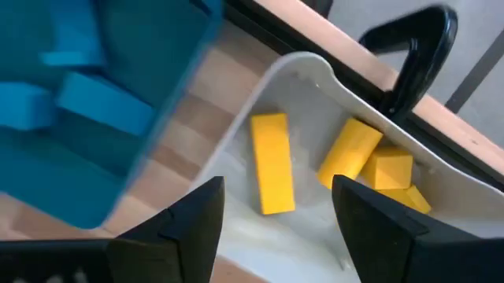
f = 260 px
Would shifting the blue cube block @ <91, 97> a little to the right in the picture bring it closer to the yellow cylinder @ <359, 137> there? yes
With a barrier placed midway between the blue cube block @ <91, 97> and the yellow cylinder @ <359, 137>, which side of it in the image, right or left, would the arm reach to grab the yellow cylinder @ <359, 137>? right
